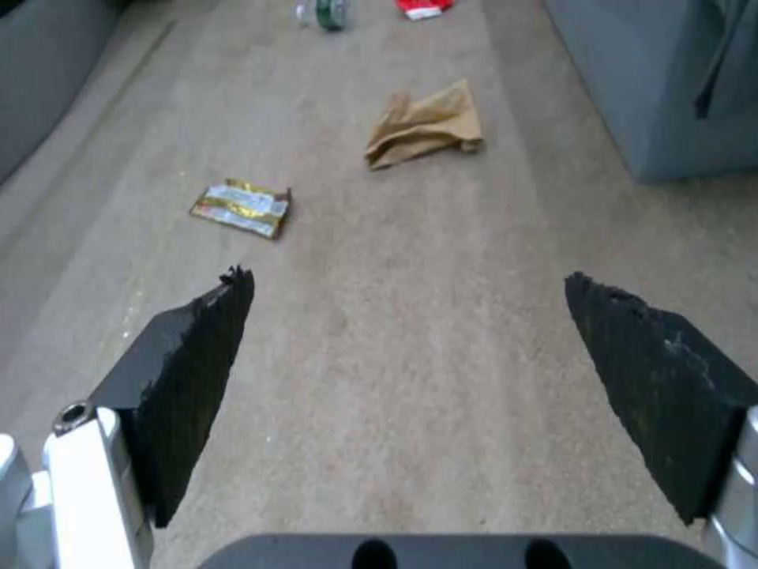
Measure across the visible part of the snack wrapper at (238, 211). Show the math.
Physical size ≈ 7.5 cm
Edge pixels: (234, 227), (248, 183)
Apparent size = √((248 - 234)² + (227 - 183)²) = 46 px
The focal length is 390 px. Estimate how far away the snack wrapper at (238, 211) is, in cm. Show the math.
Distance = focal length × physical size / apparent size = 390 × 7.5 / 46 = 63.6 cm
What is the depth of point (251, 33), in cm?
107.5
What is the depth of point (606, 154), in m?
0.534
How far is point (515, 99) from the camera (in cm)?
64.7
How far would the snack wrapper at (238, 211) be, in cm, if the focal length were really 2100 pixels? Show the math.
Distance = focal length × physical size / apparent size = 2100 × 7.5 / 46 = 342.4 cm
